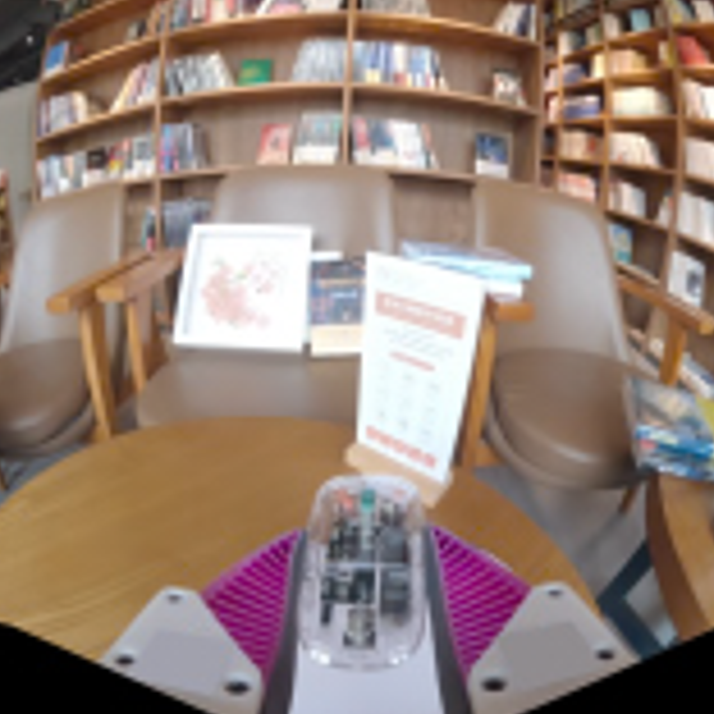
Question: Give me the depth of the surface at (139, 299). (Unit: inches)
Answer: Around 28.5 inches.

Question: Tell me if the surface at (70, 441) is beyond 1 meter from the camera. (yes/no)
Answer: No.

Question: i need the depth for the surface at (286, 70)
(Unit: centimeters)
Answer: Around 162.7 centimeters.

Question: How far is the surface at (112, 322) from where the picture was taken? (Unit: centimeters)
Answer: Around 83.5 centimeters.

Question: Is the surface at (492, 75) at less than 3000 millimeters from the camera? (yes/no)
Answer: Yes.

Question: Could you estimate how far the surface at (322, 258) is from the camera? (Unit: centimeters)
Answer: Around 88.8 centimeters.

